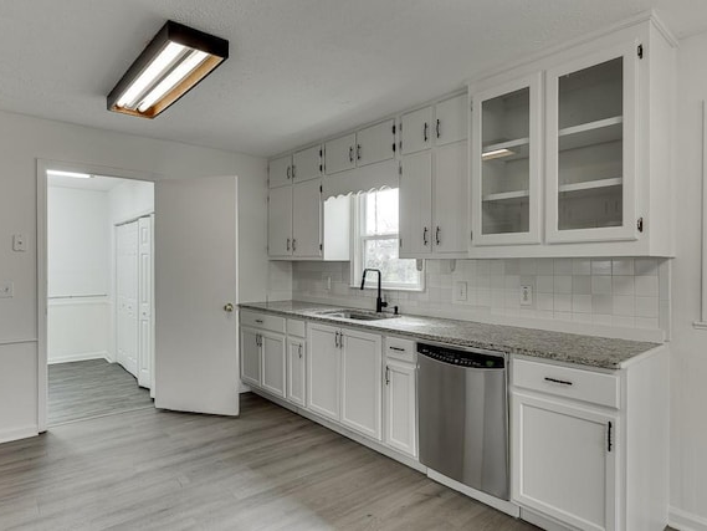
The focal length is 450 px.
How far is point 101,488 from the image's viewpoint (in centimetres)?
264

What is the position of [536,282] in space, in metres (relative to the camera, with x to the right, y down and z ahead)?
(1.13, 0.11, 2.75)

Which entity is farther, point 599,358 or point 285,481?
point 285,481

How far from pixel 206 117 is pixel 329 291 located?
6.24 ft

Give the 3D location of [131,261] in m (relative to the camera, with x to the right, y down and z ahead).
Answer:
(-2.58, -0.04, 5.24)

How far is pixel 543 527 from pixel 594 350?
927mm

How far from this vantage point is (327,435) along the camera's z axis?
11.2 feet

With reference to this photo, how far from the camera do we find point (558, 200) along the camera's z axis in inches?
89.7

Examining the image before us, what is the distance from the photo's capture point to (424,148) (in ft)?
10.1

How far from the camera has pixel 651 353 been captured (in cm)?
208

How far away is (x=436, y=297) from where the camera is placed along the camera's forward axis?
10.9ft

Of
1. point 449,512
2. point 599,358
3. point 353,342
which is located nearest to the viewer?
point 599,358

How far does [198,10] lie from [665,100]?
2261mm

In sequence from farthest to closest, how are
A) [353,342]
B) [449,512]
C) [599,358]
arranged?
[353,342] > [449,512] > [599,358]

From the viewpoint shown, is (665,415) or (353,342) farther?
(353,342)

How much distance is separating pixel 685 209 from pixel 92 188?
6.46 m

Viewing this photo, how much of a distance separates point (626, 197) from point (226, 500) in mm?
2592

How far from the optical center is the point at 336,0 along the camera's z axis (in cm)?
192

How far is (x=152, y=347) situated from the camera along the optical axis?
4.52m

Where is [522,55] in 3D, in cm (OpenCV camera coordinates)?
(91, -113, 238)

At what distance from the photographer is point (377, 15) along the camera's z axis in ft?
6.64

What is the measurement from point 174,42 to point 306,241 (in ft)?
7.51

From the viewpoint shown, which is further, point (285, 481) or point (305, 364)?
point (305, 364)
